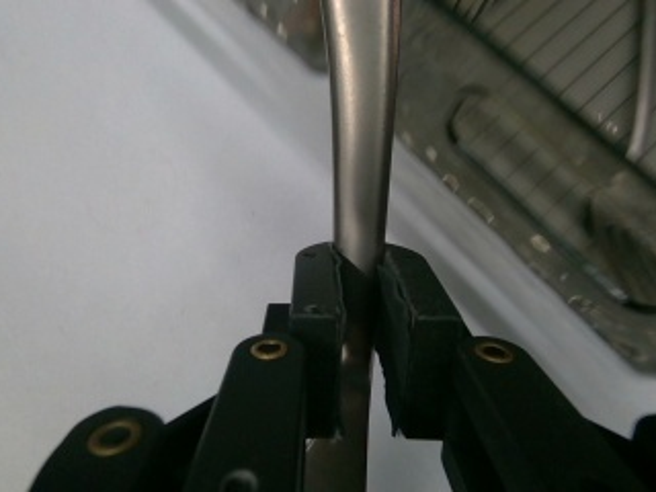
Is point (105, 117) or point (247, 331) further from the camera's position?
point (105, 117)

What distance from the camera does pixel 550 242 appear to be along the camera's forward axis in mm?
158

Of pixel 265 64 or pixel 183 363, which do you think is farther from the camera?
pixel 265 64

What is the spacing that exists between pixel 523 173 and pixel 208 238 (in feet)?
0.43

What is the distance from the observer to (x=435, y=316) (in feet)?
0.22

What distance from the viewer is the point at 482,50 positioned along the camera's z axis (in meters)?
0.19

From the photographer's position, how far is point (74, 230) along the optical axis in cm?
17.9

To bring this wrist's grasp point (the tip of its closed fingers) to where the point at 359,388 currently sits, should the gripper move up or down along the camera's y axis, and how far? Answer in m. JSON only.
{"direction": "down", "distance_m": 0.022}

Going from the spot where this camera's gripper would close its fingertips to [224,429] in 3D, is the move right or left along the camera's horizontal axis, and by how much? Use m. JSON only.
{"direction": "left", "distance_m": 0.016}

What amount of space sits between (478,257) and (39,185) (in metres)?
0.18

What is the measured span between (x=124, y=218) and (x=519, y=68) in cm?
17.7

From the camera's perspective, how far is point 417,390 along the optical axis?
0.231 feet

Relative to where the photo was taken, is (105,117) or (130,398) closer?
(130,398)

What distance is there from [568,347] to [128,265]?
0.564 ft

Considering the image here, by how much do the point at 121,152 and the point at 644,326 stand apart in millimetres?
202

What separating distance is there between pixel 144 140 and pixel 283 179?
0.06 metres

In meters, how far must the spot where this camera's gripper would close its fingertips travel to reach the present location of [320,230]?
0.07

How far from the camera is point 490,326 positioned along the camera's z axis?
0.17 metres

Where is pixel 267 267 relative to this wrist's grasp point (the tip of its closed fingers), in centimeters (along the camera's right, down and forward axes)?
(-2.8, 0.2, 6.2)

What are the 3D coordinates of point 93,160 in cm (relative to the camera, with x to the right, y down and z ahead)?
(-10.0, -3.6, 18.6)

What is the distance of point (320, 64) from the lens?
0.19 meters

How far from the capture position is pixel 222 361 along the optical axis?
0.17 metres

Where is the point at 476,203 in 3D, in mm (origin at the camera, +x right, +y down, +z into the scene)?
(57, -16, 174)

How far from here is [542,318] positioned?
170mm

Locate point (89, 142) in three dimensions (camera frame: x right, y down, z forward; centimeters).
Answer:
(-10.3, -4.5, 18.8)
